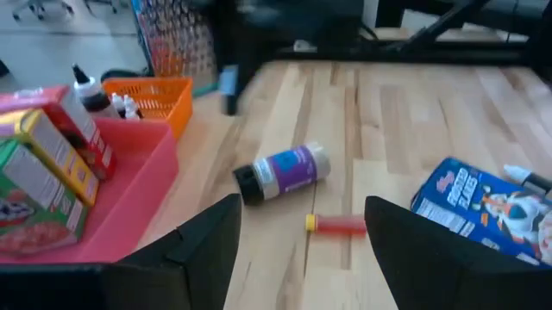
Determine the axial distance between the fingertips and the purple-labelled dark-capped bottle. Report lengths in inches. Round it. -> 8 inches.
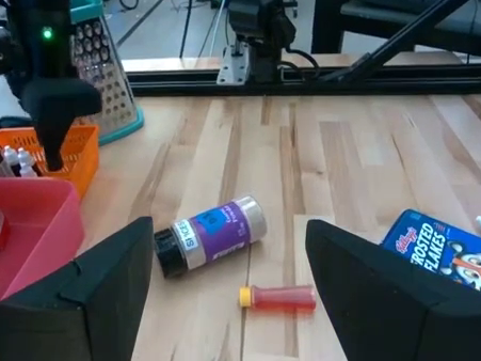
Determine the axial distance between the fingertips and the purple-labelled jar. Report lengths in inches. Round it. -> 7 inches.
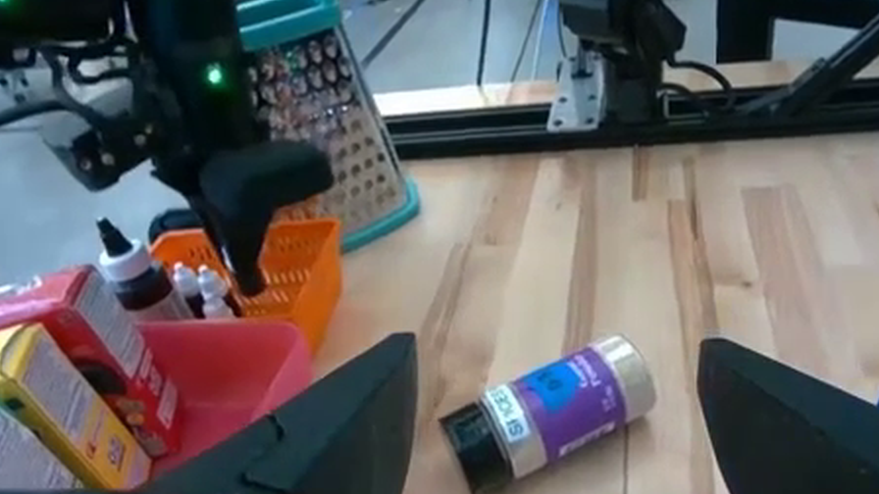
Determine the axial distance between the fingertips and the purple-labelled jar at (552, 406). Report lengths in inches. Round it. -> 7 inches.
